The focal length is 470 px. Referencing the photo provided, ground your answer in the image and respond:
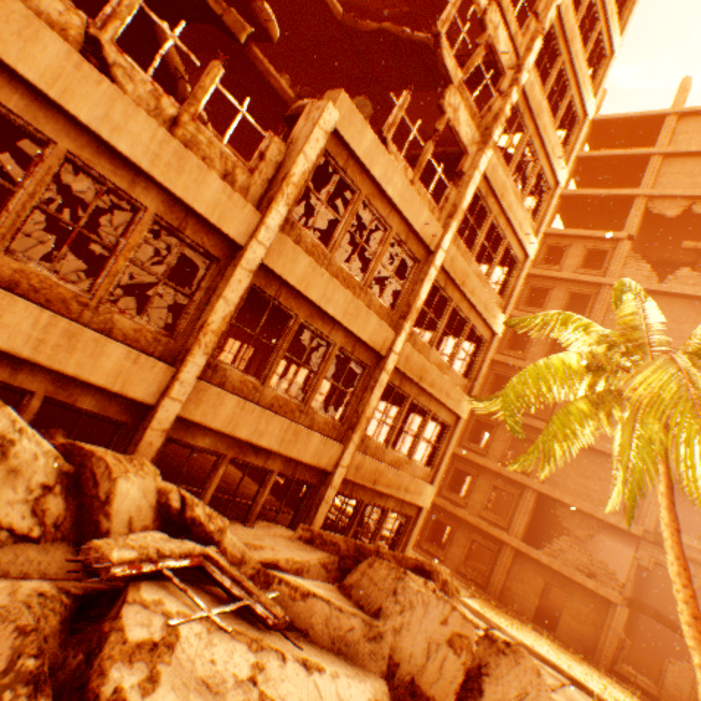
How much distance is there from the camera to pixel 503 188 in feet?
45.7

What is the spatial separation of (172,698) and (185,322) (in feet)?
17.1

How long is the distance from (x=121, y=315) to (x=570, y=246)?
98.4ft

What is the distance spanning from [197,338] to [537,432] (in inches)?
944

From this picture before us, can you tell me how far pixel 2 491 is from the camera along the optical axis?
4649 mm

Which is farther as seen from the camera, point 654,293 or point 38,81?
point 654,293

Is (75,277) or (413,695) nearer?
(413,695)

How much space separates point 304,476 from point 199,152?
23.3ft

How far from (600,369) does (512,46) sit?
30.1ft

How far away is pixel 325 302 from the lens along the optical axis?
31.7 ft

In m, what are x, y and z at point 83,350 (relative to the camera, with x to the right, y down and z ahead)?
(-3.77, -0.02, 6.39)

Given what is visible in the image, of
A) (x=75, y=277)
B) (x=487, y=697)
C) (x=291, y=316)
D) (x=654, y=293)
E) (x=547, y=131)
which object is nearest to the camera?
(x=487, y=697)

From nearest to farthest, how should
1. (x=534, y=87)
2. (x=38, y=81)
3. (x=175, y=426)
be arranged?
(x=38, y=81) < (x=175, y=426) < (x=534, y=87)

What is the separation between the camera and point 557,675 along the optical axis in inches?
619

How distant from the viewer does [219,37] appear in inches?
500

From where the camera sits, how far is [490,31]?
11.8m

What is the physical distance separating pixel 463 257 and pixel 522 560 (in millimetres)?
18636

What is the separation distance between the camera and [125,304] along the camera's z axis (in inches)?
557

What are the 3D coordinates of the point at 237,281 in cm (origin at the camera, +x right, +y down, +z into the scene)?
(-196, -121, 788)

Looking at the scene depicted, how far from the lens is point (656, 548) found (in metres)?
22.8

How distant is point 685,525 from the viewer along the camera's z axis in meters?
30.6

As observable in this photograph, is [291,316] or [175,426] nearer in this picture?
[175,426]

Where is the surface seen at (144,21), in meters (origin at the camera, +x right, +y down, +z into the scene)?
(-3.84, -6.14, 8.08)
